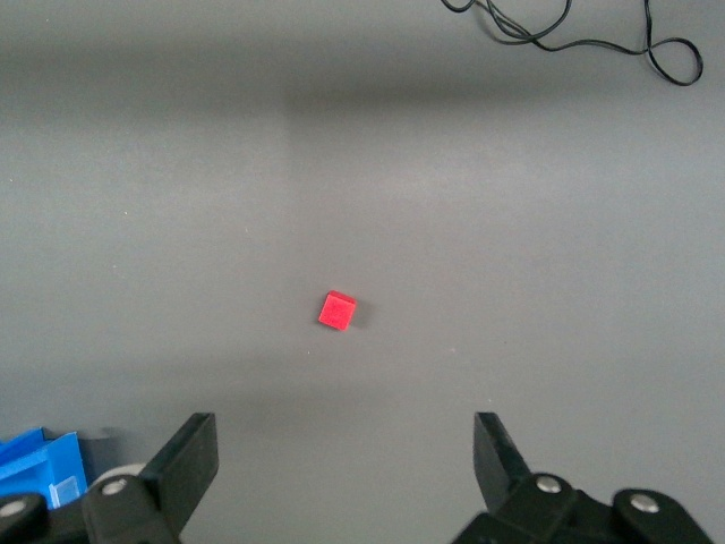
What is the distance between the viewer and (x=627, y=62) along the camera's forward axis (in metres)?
0.544

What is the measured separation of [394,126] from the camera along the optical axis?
1.798 ft

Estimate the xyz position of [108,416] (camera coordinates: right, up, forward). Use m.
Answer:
(-0.345, -0.191, 0.583)

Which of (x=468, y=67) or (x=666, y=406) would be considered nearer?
(x=468, y=67)

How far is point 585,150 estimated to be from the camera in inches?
21.83

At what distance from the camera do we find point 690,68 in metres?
0.545

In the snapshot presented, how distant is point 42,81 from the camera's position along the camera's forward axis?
1.759 feet

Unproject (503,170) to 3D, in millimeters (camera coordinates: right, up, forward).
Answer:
(175, 131, 556)

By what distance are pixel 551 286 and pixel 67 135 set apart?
2.117 feet

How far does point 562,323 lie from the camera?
0.578 m

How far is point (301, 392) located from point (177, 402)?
167 mm

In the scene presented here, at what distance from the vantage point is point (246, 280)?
56.6 cm

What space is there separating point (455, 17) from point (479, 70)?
7.0cm

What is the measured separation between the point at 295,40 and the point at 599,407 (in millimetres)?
622

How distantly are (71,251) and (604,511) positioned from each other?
63.5cm

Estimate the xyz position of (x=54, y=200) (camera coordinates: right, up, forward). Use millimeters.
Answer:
(-394, 94, 551)

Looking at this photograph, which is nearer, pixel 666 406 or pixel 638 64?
pixel 638 64

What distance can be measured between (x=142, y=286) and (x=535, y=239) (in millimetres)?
512

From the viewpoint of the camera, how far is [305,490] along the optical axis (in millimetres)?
598

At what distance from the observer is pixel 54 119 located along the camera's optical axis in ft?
1.774

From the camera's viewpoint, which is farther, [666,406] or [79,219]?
[666,406]
